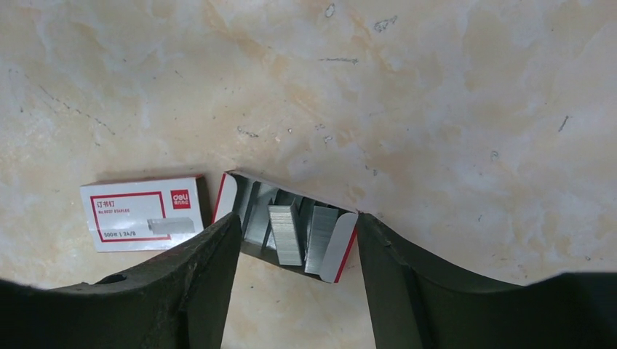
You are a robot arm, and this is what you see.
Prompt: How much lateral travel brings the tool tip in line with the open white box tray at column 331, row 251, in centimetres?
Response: right: 1.5 centimetres

